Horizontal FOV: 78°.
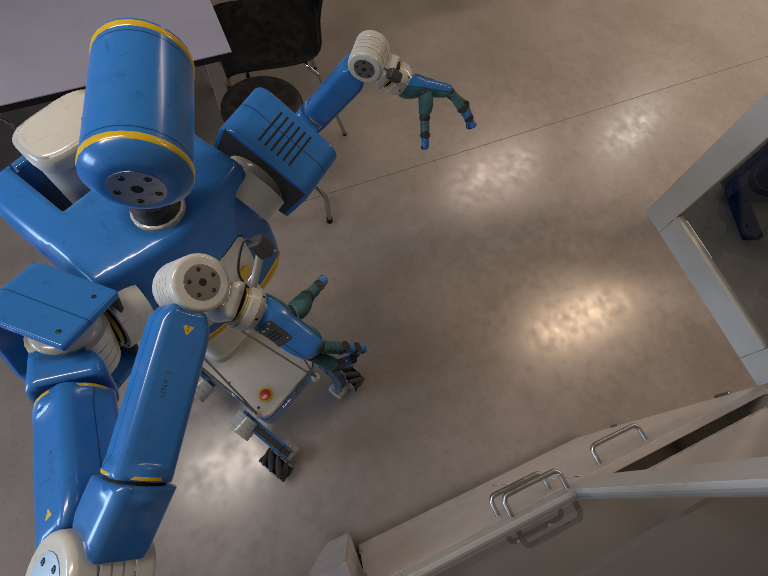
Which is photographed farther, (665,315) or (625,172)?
(625,172)

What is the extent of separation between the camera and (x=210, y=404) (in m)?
1.821

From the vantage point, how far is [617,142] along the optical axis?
250.5 cm

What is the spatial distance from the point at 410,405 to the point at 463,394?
221 mm

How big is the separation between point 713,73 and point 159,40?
10.780 feet

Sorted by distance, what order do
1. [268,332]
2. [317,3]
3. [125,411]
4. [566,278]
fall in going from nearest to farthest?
[125,411] → [268,332] → [317,3] → [566,278]

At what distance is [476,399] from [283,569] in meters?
0.926

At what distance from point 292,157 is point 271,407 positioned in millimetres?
958

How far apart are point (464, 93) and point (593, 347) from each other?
4.950 feet

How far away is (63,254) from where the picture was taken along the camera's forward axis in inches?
26.70

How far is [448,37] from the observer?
2.761m

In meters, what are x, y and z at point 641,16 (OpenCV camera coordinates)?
(1.613, -1.701, 2.950)

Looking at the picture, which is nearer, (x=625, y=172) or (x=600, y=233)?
(x=600, y=233)

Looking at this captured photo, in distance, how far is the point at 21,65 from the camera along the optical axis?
1.485 meters

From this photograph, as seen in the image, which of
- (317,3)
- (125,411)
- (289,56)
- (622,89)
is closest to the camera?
(125,411)

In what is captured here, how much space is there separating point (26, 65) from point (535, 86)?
2.329m

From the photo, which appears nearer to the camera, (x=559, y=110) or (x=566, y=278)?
(x=566, y=278)

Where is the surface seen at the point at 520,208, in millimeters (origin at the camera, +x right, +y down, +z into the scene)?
(664, -387, 2291)

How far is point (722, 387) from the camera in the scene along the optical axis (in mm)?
1978

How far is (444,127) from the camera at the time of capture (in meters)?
2.473

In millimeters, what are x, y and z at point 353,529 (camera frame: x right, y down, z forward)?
(-108, 859, 1674)

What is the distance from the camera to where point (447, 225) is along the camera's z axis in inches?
87.57

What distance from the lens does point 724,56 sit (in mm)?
2843
